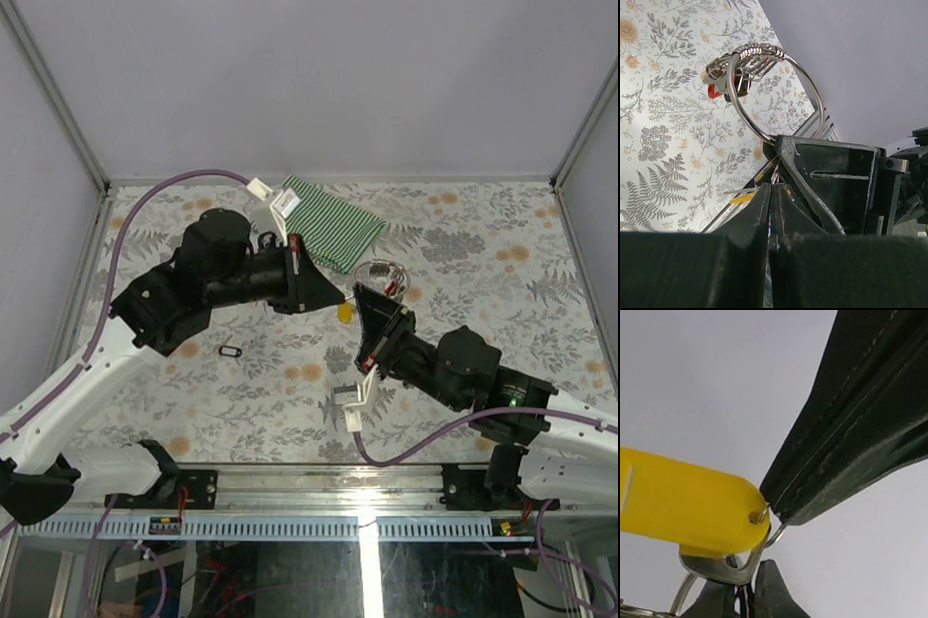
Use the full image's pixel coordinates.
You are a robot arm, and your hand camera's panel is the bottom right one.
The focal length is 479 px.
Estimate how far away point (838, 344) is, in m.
0.121
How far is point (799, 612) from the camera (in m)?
0.097
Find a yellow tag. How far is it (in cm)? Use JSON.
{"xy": [673, 503], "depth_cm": 11.3}
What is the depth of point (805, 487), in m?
0.123
